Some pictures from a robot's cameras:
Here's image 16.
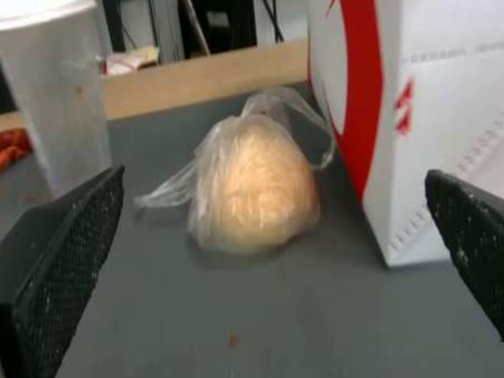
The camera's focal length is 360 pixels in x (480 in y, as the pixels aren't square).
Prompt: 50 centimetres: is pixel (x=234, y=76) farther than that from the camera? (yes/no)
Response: Yes.

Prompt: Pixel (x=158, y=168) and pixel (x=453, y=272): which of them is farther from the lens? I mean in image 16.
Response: Pixel (x=158, y=168).

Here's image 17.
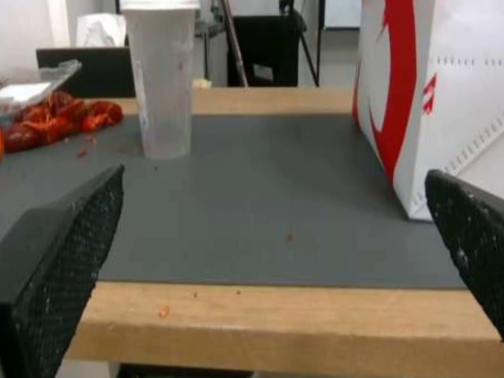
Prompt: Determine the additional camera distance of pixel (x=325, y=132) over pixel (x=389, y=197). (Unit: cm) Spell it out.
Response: Eighteen centimetres.

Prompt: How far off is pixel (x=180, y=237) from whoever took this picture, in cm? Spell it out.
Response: Twenty-eight centimetres.

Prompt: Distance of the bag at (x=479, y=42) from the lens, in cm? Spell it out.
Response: Twenty-five centimetres.

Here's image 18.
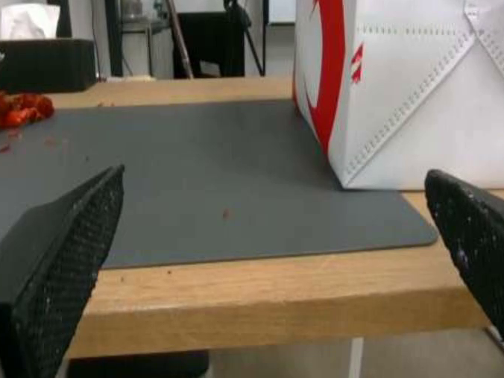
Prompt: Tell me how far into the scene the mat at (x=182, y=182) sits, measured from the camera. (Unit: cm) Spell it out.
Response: Thirty-two centimetres.

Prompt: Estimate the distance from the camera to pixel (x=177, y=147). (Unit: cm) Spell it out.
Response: Forty centimetres.

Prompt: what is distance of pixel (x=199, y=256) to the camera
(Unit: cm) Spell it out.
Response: Twenty-two centimetres.

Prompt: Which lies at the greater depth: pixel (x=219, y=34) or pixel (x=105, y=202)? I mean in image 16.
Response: Pixel (x=219, y=34).

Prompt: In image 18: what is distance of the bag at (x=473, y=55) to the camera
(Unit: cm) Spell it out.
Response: Twenty-seven centimetres.

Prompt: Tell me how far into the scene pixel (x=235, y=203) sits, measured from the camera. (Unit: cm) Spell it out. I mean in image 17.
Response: Thirty-three centimetres.

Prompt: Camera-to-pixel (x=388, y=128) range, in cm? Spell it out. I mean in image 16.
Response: Nineteen centimetres.

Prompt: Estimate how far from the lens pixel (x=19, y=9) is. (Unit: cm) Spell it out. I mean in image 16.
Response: Twenty-eight centimetres.

